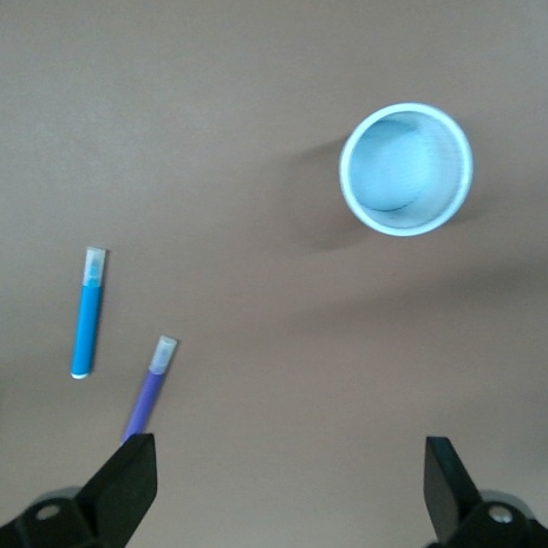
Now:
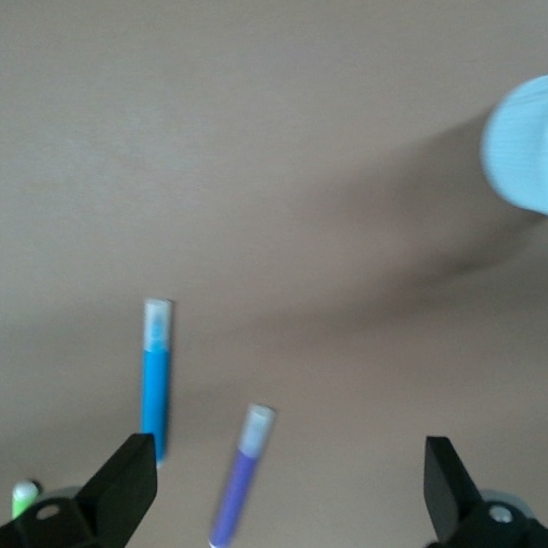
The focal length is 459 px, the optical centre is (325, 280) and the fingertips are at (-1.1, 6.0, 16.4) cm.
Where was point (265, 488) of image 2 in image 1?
[168, 401]
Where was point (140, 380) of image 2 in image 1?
[76, 308]
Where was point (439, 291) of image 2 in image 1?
[303, 262]
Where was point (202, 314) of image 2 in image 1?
[129, 262]
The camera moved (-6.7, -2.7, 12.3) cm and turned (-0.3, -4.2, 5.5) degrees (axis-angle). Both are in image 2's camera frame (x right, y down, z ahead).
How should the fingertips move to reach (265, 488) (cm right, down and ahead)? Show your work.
Match in image 1: (168, 401)
Lens distortion: small
Corrected for the turn = (168, 401) rotated by (0.3, 4.2, -5.5) degrees = (217, 408)
Shift in y = 408 - 488 = -80 px
Pixels from centre = 408 - 280 = 128 px
Depth = (focal length * move down - pixels from centre * move ahead) / shift = (459 * (-2.7) - 128 * 12.3) / (-80) = (-1239.3 - 1574.4) / (-80) = -2813.7 / (-80) = 35.2 cm
Right of the camera = (x - centre x) * depth / focal length = (265 - 325) * 35.2 / 459 = -4.6 cm
Down from the camera = (y - centre y) * depth / focal length = (488 - 280) * 35.2 / 459 = 16.0 cm
Offset = (right, down, depth) - fingertips = (-4.6, 16.0, 35.2) - (-1.1, 6.0, 16.4) = (-3.5, 10.0, 18.8) cm
If I closed now, would that point be between the fingertips? no
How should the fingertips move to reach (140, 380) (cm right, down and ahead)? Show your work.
Match in image 1: (76, 308)
Lens distortion: small
Corrected for the turn = (76, 308) rotated by (0.3, 4.2, -5.5) degrees = (122, 326)
Shift in y = 326 - 380 = -54 px
Pixels from centre = 326 - 280 = 46 px
Depth = (focal length * move down - pixels from centre * move ahead) / shift = (459 * (-2.7) - 46 * 12.3) / (-54) = (-1239.3 - 565.8) / (-54) = -1805.1 / (-54) = 33.4 cm
Right of the camera = (x - centre x) * depth / focal length = (140 - 325) * 33.4 / 459 = -13.5 cm
Down from the camera = (y - centre y) * depth / focal length = (380 - 280) * 33.4 / 459 = 7.3 cm
Offset = (right, down, depth) - fingertips = (-13.5, 7.3, 33.4) - (-1.1, 6.0, 16.4) = (-12.4, 1.3, 17.0) cm
If I closed now, would that point be between the fingertips? no
